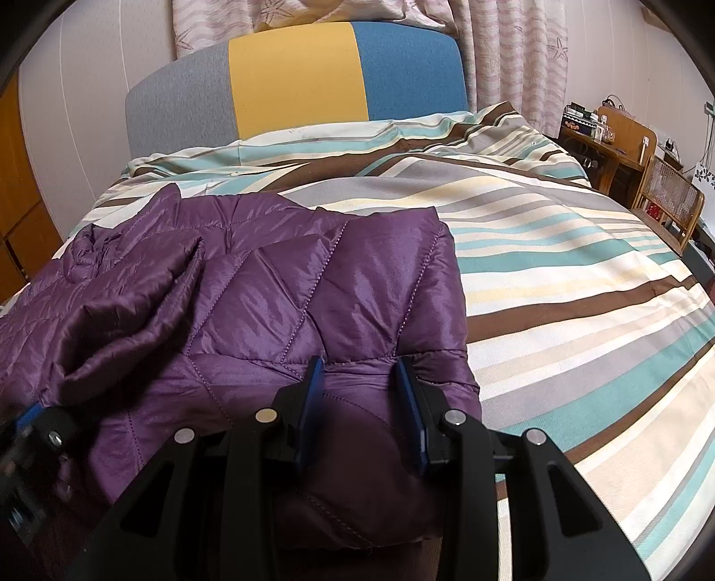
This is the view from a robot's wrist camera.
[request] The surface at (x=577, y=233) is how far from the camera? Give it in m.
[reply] 0.186 meters
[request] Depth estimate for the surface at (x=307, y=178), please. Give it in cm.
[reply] 29.5 centimeters
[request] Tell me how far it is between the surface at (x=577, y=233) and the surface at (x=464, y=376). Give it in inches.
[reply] 8.0 inches
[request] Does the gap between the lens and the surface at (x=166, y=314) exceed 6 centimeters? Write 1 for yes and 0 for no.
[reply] 1
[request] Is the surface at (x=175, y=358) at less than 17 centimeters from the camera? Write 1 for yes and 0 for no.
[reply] 1
